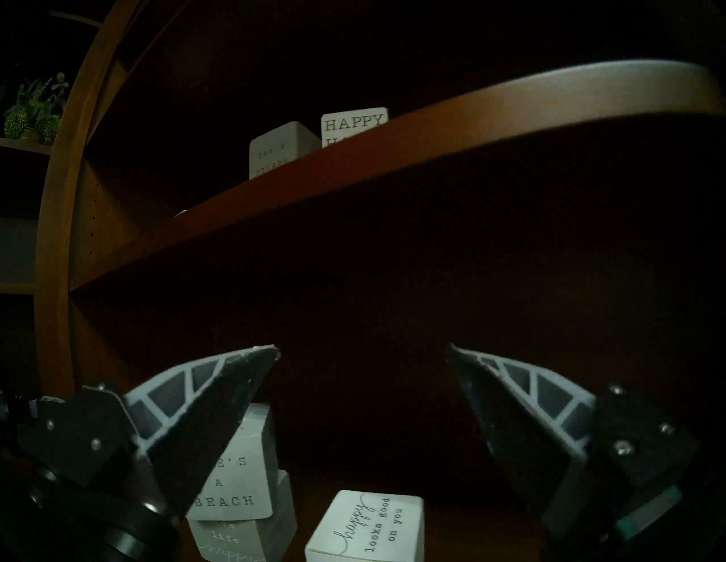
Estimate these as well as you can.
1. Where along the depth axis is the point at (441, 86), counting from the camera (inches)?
approximately 14.3 inches
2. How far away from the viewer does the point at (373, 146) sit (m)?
approximately 0.087 metres
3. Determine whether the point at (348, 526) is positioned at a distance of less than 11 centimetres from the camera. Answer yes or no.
no
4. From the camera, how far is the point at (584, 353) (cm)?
approximately 26.5 centimetres
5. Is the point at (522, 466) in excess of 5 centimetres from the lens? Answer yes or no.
yes
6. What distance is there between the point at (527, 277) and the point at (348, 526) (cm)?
approximately 30.0 centimetres
